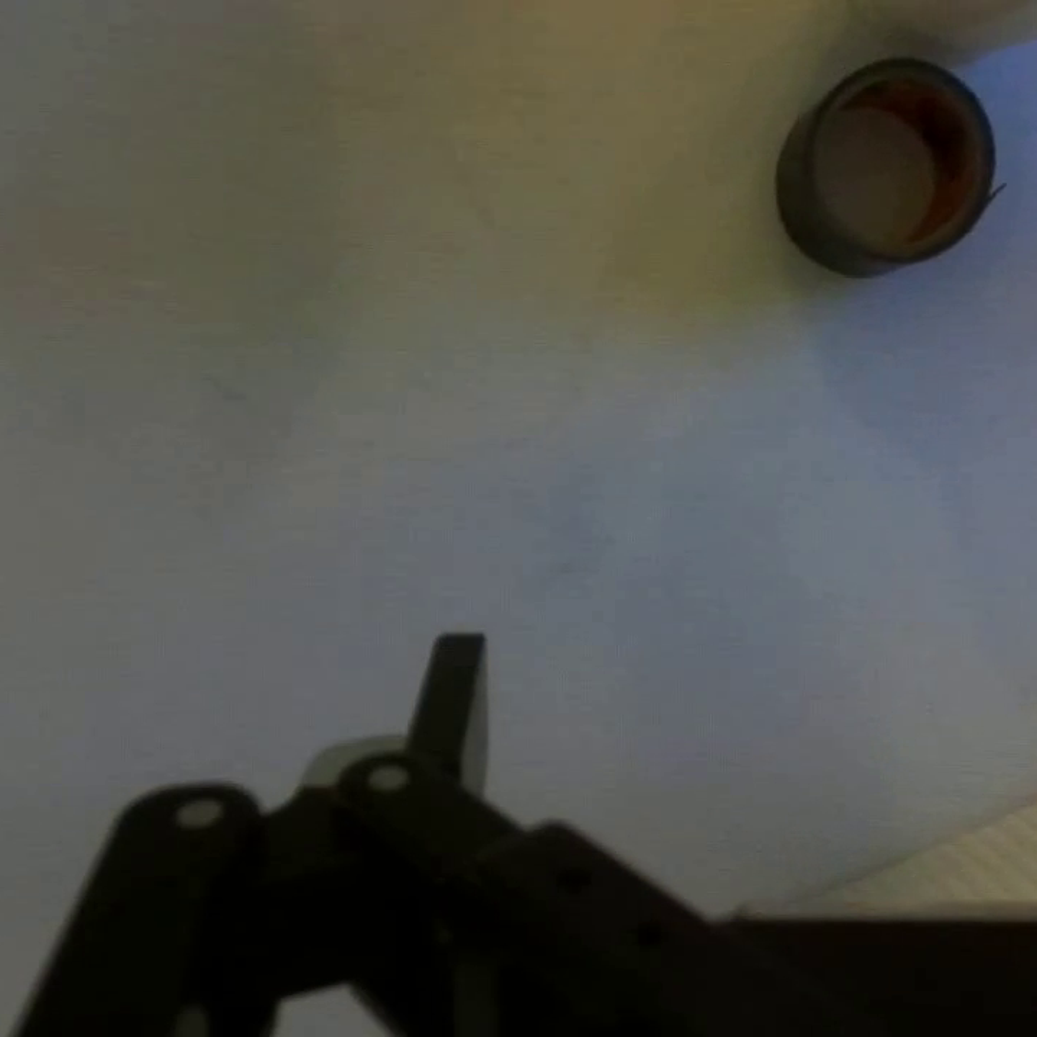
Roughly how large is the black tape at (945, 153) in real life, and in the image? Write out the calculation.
Real span ≈ 4.7 cm
Opposite edges: (821, 100), (953, 244)
Span in the image = √((953 − 821)² + (244 − 100)²) = 195 px
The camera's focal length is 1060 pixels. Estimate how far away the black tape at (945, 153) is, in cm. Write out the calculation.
Distance from the camera = focal length × real span ÷ span in the image = 1060 × 4.7 ÷ 195 = 25.5 cm
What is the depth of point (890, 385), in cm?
28.3
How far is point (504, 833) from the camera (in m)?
0.100
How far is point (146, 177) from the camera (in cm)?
26.6
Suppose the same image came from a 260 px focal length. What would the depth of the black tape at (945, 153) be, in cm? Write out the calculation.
Distance from the camera = focal length × real span ÷ span in the image = 260 × 4.7 ÷ 195 = 6.3 cm
